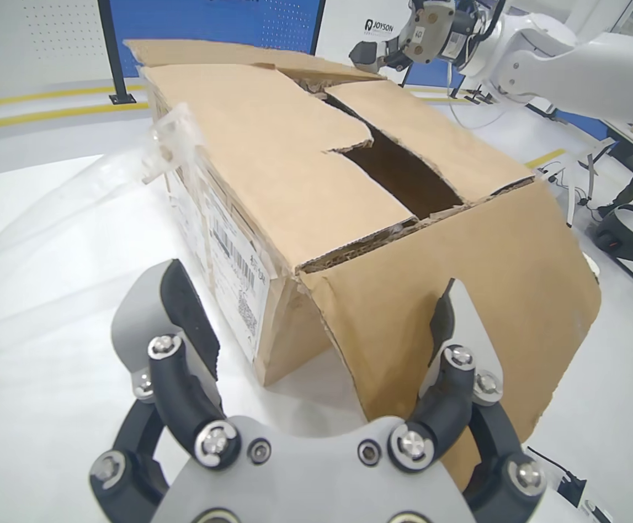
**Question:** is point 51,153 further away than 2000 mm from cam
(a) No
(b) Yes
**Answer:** a

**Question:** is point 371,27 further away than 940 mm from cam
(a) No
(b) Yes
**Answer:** b

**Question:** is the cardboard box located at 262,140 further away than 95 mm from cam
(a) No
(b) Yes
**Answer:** b

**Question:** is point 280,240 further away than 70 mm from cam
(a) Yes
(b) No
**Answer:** a

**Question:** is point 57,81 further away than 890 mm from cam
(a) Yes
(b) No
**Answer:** a

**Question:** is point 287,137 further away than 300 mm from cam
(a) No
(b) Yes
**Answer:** a

